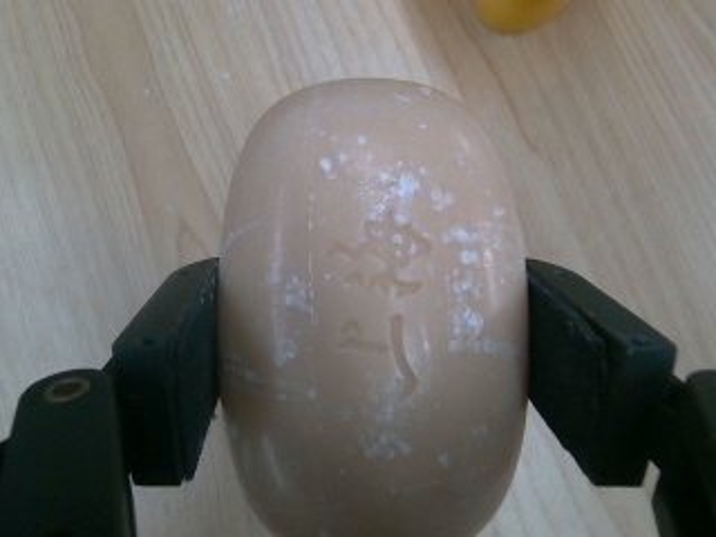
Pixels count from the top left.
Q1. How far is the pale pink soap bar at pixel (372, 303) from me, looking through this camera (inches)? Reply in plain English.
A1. The pale pink soap bar at pixel (372, 303) is at a depth of 3.0 in.

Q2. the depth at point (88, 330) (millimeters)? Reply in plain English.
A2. Along the camera's viewing axis, point (88, 330) is 161 mm out.

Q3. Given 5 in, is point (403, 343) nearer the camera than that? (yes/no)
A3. yes

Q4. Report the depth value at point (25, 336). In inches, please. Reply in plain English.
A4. Point (25, 336) sits 6.3 in from the camera.

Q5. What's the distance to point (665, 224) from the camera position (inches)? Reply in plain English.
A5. Point (665, 224) is at a depth of 7.1 in.

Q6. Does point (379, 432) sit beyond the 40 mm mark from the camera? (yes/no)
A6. yes

